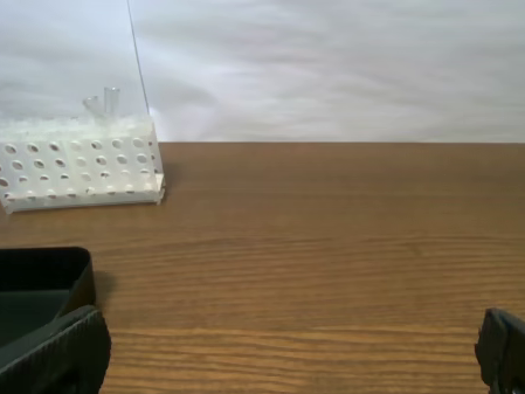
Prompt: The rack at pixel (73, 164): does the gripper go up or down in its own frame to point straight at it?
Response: down

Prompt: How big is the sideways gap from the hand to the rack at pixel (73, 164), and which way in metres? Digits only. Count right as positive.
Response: -0.257

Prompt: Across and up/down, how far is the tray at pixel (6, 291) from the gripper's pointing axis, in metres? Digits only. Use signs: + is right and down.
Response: (-0.257, 0.147)

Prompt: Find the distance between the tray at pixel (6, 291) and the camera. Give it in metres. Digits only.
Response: 0.337

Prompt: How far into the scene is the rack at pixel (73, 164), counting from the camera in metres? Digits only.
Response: 0.436

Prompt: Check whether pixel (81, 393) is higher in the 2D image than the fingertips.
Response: no

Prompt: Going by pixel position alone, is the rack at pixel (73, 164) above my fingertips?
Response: yes

